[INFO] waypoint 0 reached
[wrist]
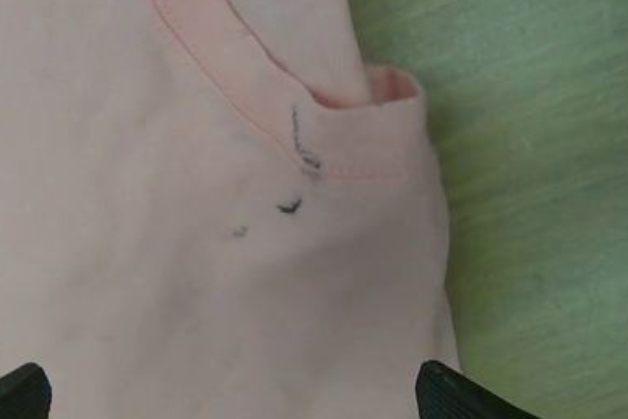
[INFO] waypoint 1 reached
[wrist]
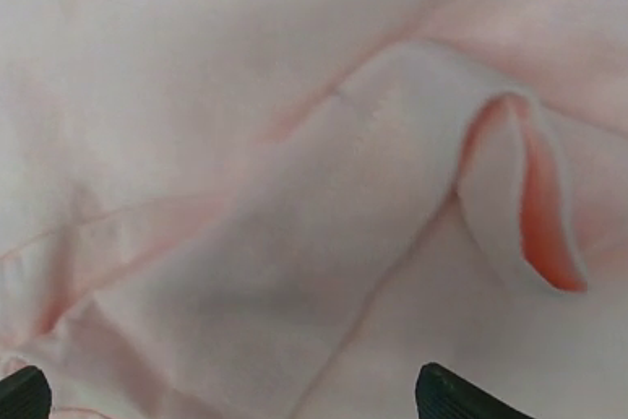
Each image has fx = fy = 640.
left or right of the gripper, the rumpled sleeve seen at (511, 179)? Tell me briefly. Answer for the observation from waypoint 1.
The answer is right.

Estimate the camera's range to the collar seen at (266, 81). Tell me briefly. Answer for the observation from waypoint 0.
I'd say 208 millimetres.

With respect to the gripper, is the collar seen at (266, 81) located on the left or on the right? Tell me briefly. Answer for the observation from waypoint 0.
Should be right.

